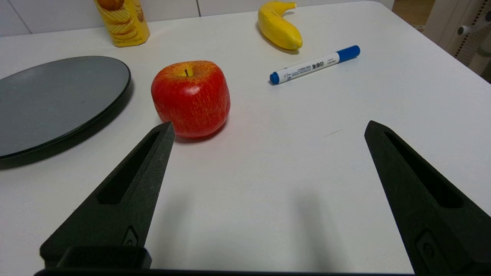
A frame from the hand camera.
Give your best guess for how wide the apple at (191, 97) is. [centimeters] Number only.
7.2
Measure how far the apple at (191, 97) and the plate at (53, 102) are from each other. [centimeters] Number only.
22.0
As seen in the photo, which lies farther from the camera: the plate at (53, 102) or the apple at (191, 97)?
plate
